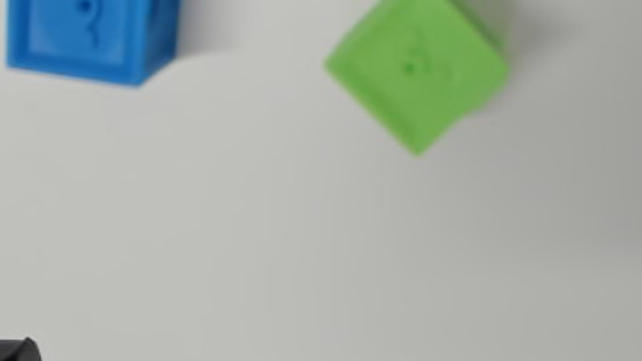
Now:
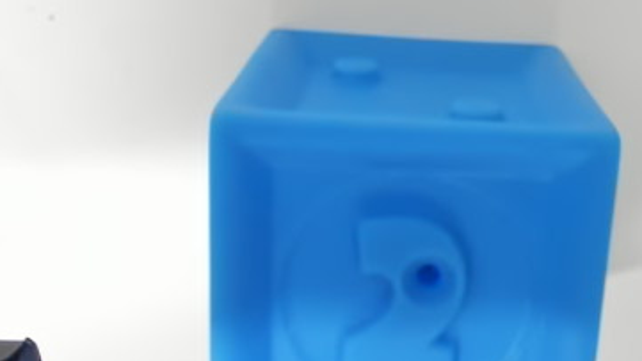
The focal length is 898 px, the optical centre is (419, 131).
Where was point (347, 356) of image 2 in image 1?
[55, 32]
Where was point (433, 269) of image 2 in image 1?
[87, 3]
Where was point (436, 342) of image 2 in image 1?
[87, 30]
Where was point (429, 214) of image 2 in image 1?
out of view
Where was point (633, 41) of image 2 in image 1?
out of view
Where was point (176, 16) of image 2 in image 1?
out of view
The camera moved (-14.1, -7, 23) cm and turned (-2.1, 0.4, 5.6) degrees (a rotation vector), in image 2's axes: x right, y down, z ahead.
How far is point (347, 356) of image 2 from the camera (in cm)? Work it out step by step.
In image 1: (55, 32)
Lens distortion: small
Corrected for the turn = (55, 32) rotated by (2.1, -0.4, -5.6) degrees = (37, 35)
Shift in y = 35 - 356 = -321 px
Pixels from centre = 35 - 131 = -96 px
Depth = (focal length * move down - pixels from centre * move ahead) / shift = (898 * (-7) - (-96) * 23) / (-321) = (-6286 - (-2208)) / (-321) = -4078 / (-321) = 12.7 cm
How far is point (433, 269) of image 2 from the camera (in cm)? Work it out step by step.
In image 1: (87, 3)
Lens distortion: small
Corrected for the turn = (87, 3) rotated by (2.1, -0.4, -5.6) degrees = (65, 3)
Shift in x = 65 - 433 = -368 px
Pixels from centre = 65 - 419 = -354 px
Depth = (focal length * move right - pixels from centre * move ahead) / shift = (898 * (-14.1) - (-354) * 23) / (-368) = (-12661.8 - (-8142)) / (-368) = -4519.8 / (-368) = 12.3 cm
